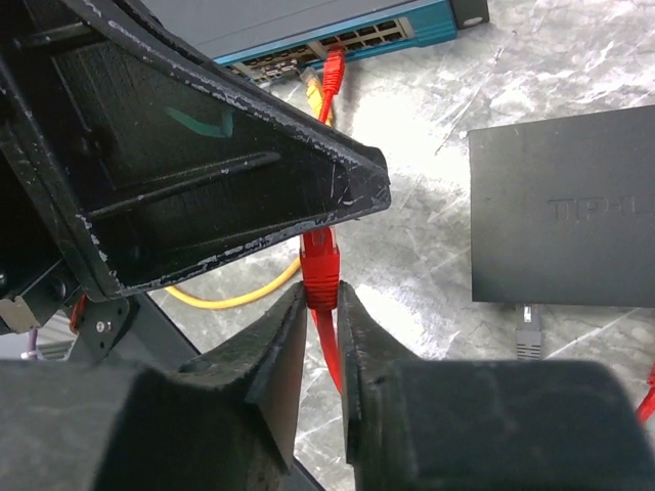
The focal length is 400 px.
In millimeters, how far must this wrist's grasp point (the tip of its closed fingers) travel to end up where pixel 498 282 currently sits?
118

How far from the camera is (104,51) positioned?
3.66 inches

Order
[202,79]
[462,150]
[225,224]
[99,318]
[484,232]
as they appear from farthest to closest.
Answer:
[99,318] > [462,150] > [484,232] > [225,224] > [202,79]

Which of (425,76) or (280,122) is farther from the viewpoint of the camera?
(425,76)

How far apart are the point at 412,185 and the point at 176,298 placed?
23.2cm

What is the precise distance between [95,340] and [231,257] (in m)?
0.35

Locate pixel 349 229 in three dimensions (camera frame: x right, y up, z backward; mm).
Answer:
(10, 10, -290)

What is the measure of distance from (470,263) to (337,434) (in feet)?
0.49

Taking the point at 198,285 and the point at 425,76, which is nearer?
the point at 425,76

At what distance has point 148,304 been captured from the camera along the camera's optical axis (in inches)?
14.69

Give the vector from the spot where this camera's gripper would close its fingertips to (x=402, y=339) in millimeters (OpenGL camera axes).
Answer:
(50, -45, -117)

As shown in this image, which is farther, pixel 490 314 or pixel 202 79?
pixel 490 314

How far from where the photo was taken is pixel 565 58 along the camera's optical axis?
23.7 centimetres

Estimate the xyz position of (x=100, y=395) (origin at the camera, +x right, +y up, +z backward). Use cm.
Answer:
(-1.9, -1.2, -3.3)

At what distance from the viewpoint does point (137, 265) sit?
112 millimetres

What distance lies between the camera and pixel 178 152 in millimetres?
108

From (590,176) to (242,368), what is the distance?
205mm

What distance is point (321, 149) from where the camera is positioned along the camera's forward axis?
0.369 ft

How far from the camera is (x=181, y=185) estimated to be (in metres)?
0.11

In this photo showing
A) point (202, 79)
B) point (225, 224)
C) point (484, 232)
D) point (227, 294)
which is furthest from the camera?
point (227, 294)

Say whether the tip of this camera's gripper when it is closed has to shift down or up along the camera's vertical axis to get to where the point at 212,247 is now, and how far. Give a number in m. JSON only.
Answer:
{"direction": "up", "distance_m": 0.017}

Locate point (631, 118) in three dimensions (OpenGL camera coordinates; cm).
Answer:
(14.8, 6.3, -19.9)

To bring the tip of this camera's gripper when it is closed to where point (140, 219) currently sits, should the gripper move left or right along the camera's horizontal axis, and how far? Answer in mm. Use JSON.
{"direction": "left", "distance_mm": 50}

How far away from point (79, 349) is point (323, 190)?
0.40 meters

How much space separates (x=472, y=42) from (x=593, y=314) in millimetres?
185

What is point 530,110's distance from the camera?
243mm

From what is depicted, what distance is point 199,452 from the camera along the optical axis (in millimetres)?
46
